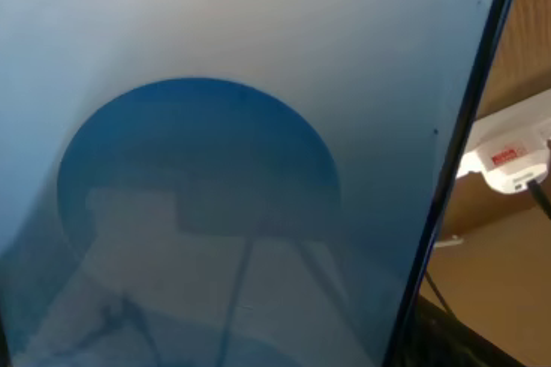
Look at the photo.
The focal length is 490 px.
(1) If the white adapter were nudged slightly to the right from the camera's view, would the white adapter and the phone end up further apart or closer together?
Solution: further apart
(2) Which way should the white adapter be pushed to move it toward the middle of the photo, right or left?
Solution: left
(3) With one ping from a sonar on the camera, would it pick up the echo off the white adapter after the one off the phone?
Solution: yes
(4) A curtain is raised over the photo from its bottom edge. Which of the phone or the white adapter gets covered first?
Solution: the white adapter
